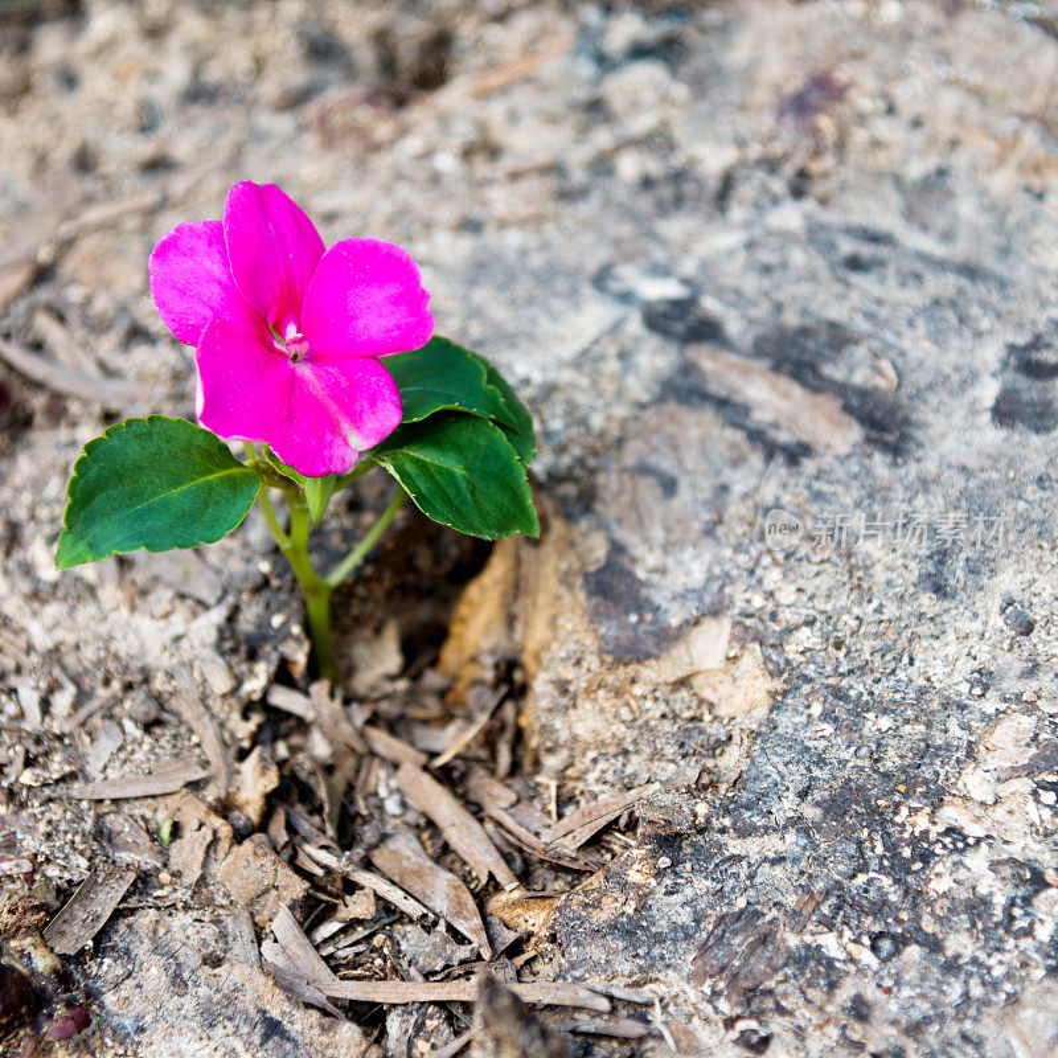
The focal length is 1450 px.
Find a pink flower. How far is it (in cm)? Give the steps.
Pixel: (290, 327)
Endpoints: (200, 224), (385, 435)
Size in the image = √((385 - 200)² + (435 - 224)²) = 281 px
Actual size ≈ 3.8 cm
Depth = focal length · actual size / size in the image = 1450 · 3.8 / 281 = 19.6 cm
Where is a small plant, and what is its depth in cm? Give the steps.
Pixel: (302, 405)
Endpoints: (87, 445), (512, 393)
Size in the image = √((512 - 87)² + (445 - 393)²) = 428 px
Actual size ≈ 5.9 cm
Depth = focal length · actual size / size in the image = 1450 · 5.9 / 428 = 20.0 cm
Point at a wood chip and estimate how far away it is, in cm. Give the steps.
Pixel: (464, 993)
Endpoints: (314, 983), (607, 1001)
Size in the image = √((607 - 314)² + (1001 - 983)²) = 294 px
Actual size ≈ 4.1 cm
Depth = focal length · actual size / size in the image = 1450 · 4.1 / 294 = 20.2 cm
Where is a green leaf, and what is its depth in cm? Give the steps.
Pixel: (151, 492)
Endpoints: (64, 516), (249, 468)
Size in the image = √((249 - 64)² + (516 - 468)²) = 191 px
Actual size ≈ 2.7 cm
Depth = focal length · actual size / size in the image = 1450 · 2.7 / 191 = 20.5 cm
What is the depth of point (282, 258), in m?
0.199
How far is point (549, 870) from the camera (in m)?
0.220
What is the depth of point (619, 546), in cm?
24.4
